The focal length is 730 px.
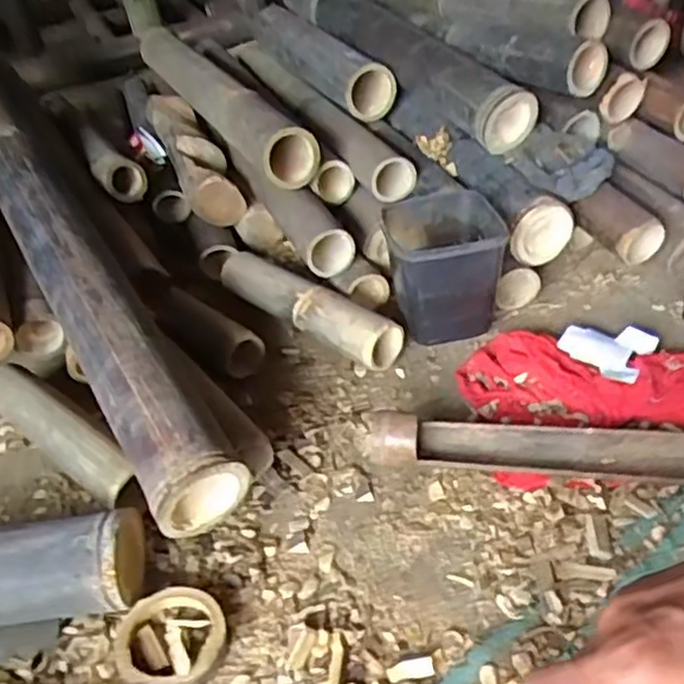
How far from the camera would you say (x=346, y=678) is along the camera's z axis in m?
0.509

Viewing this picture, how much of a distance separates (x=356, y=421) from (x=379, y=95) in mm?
480

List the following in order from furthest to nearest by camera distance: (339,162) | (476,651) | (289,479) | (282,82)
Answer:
(282,82) → (339,162) → (289,479) → (476,651)

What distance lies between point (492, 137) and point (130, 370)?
484 mm

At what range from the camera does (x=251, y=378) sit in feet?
2.458

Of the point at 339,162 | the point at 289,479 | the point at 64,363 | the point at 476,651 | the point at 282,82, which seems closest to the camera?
the point at 476,651

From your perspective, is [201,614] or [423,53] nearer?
[201,614]

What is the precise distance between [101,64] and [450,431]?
54.00 inches

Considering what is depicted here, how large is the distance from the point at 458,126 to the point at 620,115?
0.618 feet

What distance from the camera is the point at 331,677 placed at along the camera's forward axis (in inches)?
19.92

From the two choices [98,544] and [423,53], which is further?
[423,53]

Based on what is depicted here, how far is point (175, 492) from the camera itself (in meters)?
0.518

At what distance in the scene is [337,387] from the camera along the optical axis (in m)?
0.735

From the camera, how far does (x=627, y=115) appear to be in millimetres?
857

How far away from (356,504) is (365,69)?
0.580 m

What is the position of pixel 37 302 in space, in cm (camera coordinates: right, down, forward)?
(-30.0, -3.9, 71.8)

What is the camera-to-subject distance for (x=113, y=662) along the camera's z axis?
1.707 feet

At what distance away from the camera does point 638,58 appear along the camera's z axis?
85.1 centimetres

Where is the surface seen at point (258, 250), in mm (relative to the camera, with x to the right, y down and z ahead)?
(-107, -117, 931)

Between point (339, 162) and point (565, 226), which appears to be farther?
point (339, 162)

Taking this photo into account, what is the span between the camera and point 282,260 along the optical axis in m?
0.932

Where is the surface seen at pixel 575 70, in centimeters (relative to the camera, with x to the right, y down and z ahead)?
(25.6, -29.8, 79.9)

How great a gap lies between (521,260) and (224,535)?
417mm
